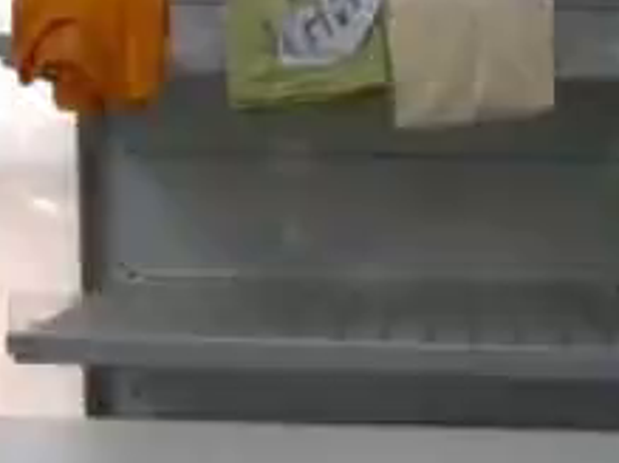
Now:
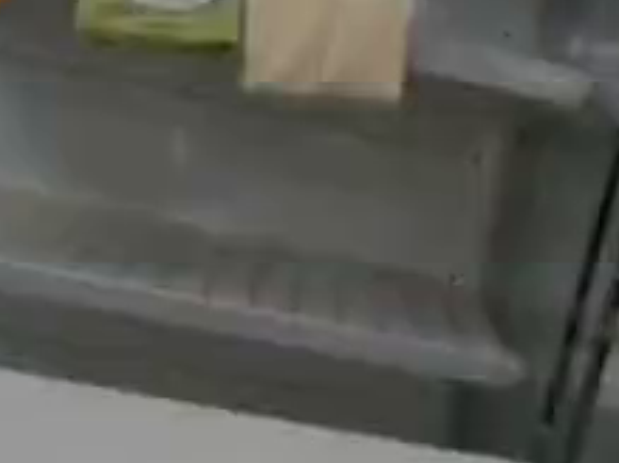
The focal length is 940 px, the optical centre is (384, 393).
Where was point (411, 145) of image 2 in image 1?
[559, 160]
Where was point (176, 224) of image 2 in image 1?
[339, 281]
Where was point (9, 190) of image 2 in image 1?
[178, 278]
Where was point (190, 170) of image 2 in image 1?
[345, 227]
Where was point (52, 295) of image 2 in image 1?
[243, 364]
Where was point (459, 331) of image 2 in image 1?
out of view
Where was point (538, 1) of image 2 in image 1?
out of view
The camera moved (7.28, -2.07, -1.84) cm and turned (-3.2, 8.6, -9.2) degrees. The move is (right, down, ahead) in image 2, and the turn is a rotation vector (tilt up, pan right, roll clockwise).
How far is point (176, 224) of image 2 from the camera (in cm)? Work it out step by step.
In image 1: (339, 281)
Lens distortion: small
Corrected for the turn = (339, 281) rotated by (3.2, -8.6, 9.2) degrees = (219, 208)
Shift in x = 219 − 176 = 43 px
Pixels from centre = 219 − 384 = -165 px
Depth = (focal length × move right − pixels from centre × move ahead) ÷ shift = (940 × 7.28 − (-165) × (-1.84)) ÷ 43 = (6843.2 − 303.6) ÷ 43 = 6539.6 ÷ 43 = 152.1 cm
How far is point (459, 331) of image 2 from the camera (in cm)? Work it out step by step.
In image 1: out of view, so can't triangulate
Depth by eye ≈ 129.2 cm
